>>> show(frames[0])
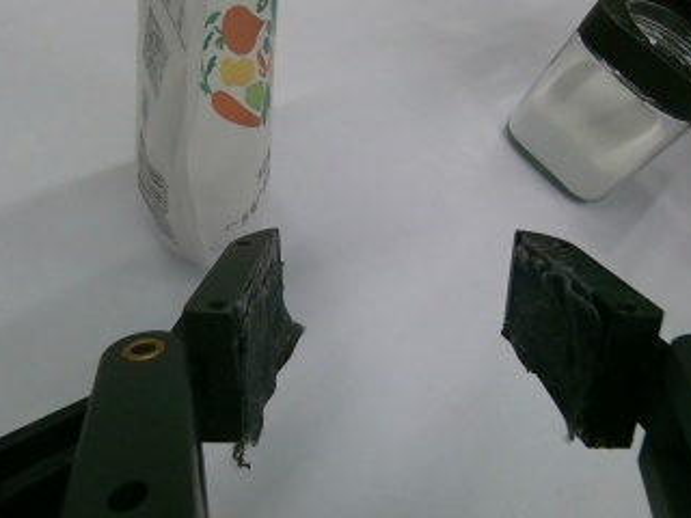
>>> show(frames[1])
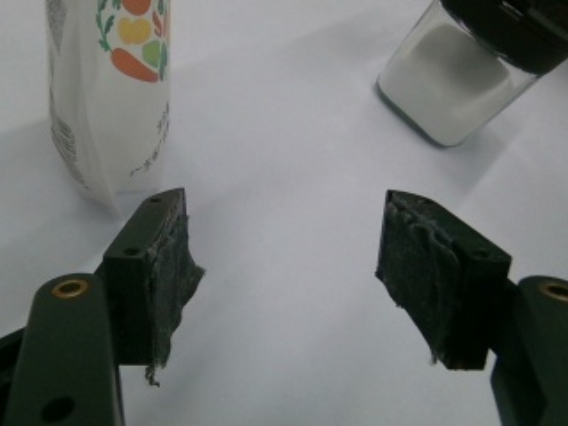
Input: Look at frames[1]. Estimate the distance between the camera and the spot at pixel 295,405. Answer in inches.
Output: 6
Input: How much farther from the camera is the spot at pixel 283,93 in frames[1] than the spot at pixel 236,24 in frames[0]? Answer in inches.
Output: 4
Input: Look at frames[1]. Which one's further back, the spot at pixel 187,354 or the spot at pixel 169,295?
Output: spot at pixel 187,354
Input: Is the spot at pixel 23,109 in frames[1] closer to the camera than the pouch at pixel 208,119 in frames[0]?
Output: no
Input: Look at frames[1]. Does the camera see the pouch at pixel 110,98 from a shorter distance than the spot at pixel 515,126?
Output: yes
